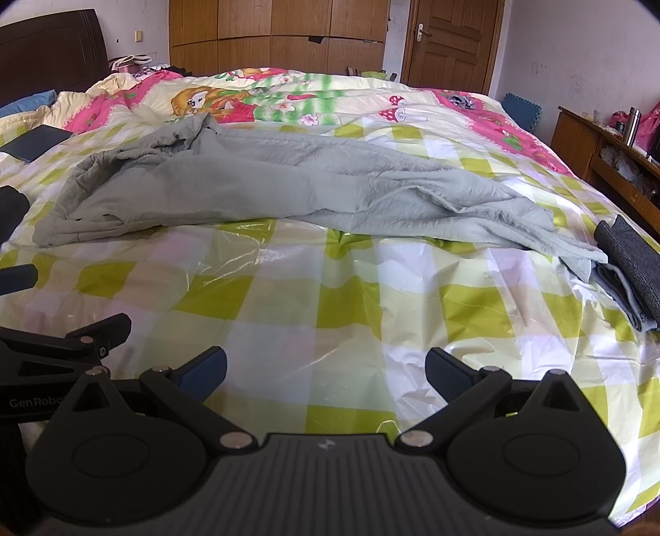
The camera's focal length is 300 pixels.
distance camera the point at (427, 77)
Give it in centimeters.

227.7 centimeters

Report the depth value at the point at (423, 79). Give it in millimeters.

2293 millimeters

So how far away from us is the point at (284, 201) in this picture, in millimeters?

323 millimeters

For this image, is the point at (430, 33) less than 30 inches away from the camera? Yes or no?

no

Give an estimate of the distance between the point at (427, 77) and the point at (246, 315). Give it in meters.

2.953 meters

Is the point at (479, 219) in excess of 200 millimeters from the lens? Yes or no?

yes

